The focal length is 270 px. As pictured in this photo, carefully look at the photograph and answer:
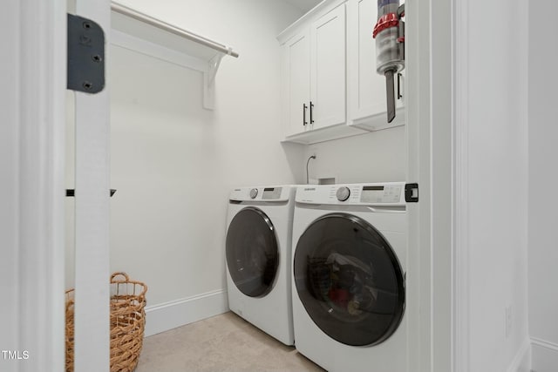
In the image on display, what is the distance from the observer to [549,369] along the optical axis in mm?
1308

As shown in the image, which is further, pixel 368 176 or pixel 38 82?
pixel 368 176

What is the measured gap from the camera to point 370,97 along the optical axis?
166 cm

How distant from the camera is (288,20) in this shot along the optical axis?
241cm

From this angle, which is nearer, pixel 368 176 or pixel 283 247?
pixel 283 247

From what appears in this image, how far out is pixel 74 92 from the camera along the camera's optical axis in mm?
316

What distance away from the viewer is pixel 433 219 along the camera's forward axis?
0.71 meters

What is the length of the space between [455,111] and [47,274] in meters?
0.85

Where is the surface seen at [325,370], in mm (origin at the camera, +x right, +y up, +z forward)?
(227, -900, 1293)

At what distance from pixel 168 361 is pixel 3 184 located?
4.87 feet

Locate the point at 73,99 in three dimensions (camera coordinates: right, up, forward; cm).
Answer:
(-25, 10, 32)

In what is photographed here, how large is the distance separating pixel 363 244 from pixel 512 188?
74 centimetres

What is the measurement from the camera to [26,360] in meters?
0.27

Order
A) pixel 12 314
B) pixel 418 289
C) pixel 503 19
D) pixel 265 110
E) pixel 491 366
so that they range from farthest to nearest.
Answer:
pixel 265 110
pixel 503 19
pixel 491 366
pixel 418 289
pixel 12 314

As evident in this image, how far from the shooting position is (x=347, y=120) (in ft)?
5.95

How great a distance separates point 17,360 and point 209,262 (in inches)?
66.3

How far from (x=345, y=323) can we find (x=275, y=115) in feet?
5.54

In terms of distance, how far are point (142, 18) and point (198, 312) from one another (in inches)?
70.2

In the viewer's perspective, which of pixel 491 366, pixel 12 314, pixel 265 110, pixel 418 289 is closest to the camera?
pixel 12 314

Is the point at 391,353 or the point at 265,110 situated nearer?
the point at 391,353

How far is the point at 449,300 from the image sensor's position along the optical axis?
679 mm

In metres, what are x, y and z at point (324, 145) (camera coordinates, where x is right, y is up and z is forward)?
(0.40, 0.36, 2.34)

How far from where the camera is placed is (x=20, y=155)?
26 cm
